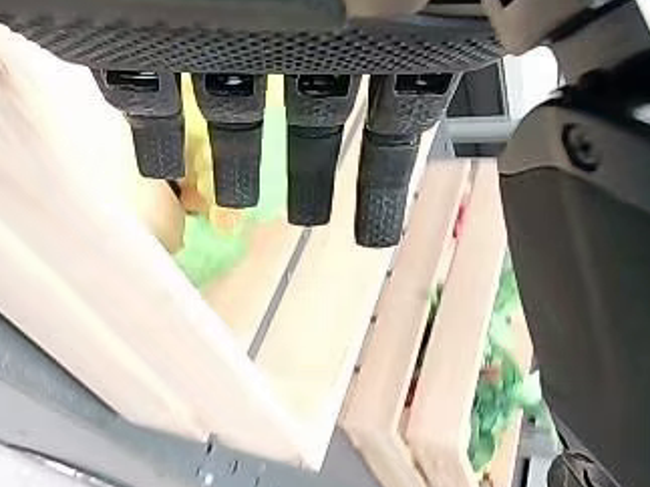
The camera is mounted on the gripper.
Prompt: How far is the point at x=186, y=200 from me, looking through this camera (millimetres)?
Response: 363 millimetres.

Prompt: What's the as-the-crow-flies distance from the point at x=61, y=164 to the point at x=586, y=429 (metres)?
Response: Approximately 0.148 metres.

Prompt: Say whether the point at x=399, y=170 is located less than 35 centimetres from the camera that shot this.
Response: yes

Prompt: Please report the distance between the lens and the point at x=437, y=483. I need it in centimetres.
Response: I'd say 63.4 centimetres.

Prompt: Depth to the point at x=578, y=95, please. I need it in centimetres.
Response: Maybe 6.4 centimetres.

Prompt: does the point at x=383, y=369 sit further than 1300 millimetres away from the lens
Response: no

